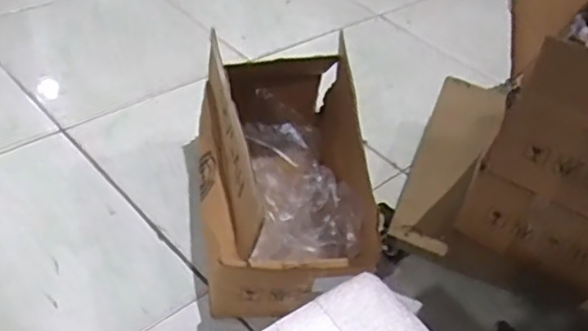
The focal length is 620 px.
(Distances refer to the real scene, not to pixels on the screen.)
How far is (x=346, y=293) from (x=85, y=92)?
0.778 metres

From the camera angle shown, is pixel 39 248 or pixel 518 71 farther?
pixel 39 248

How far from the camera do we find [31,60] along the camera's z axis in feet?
3.620

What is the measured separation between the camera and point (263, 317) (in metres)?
0.772

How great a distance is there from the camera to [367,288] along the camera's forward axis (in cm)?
42.9

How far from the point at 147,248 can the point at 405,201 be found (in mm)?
365

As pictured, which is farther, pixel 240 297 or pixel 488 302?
pixel 488 302

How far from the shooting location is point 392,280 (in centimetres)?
85.9

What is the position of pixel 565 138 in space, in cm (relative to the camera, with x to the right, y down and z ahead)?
(28.7, -2.9, 65.5)

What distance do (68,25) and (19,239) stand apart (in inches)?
21.55

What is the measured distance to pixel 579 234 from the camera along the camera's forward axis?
2.360 feet

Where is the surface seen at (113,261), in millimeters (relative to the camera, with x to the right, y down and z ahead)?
(-237, 125, 808)

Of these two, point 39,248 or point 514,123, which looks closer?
point 514,123

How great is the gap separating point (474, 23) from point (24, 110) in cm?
93.4

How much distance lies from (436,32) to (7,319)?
1.032 meters

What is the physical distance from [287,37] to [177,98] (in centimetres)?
31.4

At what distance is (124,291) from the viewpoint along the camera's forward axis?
0.778m

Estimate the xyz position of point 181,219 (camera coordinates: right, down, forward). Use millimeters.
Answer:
(-162, 77, 884)

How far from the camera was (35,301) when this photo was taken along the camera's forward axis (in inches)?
29.69

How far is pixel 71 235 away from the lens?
0.829m

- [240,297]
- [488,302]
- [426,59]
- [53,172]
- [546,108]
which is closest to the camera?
[546,108]

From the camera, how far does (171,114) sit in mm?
1041

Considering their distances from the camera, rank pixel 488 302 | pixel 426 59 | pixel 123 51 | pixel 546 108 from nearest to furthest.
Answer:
1. pixel 546 108
2. pixel 488 302
3. pixel 123 51
4. pixel 426 59
